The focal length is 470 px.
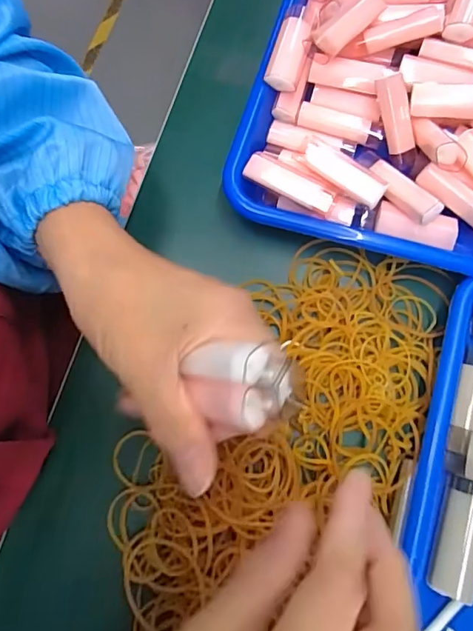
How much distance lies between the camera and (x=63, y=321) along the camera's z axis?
353mm

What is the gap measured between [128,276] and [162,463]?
0.129 m

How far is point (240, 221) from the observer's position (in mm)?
326

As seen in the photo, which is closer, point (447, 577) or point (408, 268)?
point (447, 577)

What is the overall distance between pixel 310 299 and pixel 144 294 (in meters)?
0.117

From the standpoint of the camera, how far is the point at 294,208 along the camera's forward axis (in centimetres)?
29.0

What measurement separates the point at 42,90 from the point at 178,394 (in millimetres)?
184

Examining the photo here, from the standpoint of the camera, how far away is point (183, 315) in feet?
0.719

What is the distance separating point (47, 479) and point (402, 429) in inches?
9.16

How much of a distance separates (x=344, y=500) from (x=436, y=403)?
0.102 meters

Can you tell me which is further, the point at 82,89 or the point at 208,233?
the point at 208,233

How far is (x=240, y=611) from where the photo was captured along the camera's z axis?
0.192 meters

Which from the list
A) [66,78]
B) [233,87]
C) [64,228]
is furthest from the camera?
[233,87]

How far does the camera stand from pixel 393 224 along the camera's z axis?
29.5 centimetres

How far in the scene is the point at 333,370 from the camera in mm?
287

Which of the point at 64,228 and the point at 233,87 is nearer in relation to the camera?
the point at 64,228

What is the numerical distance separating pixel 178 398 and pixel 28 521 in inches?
7.24

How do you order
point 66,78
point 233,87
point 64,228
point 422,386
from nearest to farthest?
point 64,228 → point 66,78 → point 422,386 → point 233,87

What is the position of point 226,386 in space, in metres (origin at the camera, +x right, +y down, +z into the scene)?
(-0.004, 0.027, 0.202)

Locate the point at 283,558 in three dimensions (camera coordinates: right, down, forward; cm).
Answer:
(1.9, 8.9, 19.7)

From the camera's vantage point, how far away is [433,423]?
27.4cm

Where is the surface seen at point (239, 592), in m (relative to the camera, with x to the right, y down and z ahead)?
(0.002, 0.101, 0.196)

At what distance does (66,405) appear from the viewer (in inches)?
13.70
